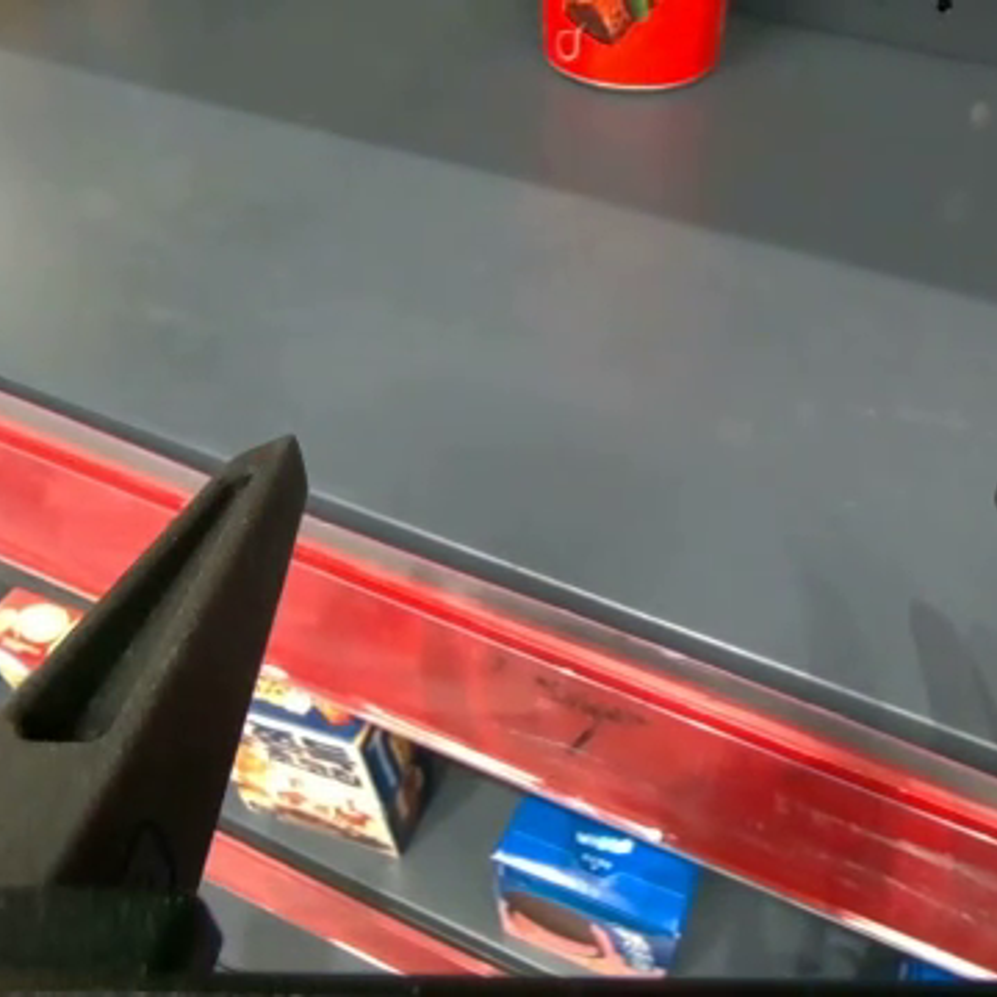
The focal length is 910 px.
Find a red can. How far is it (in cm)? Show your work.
Pixel: (607, 51)
Endpoints: (544, 44), (718, 44)
Apparent span = 718 - 544 = 174 px
True span ≈ 5.8 cm
Distance = focal length · true span / apparent span = 910 · 5.8 / 174 = 30.3 cm
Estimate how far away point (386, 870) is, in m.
0.488
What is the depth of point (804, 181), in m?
0.257
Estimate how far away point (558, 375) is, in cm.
20.7
